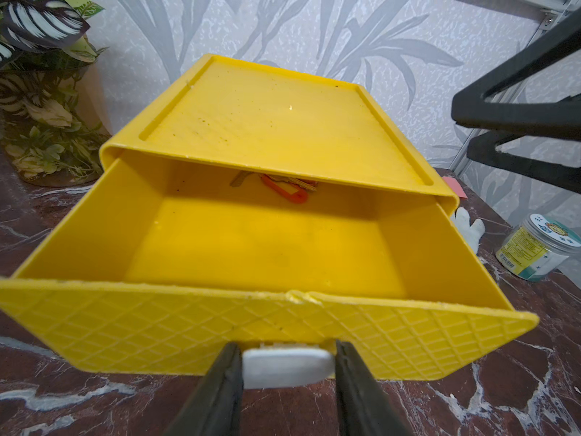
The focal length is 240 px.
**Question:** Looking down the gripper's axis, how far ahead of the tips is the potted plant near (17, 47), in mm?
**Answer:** 242

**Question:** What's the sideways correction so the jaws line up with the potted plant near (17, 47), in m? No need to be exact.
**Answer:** 0.28 to the left

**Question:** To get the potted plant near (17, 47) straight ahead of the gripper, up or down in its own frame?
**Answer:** up

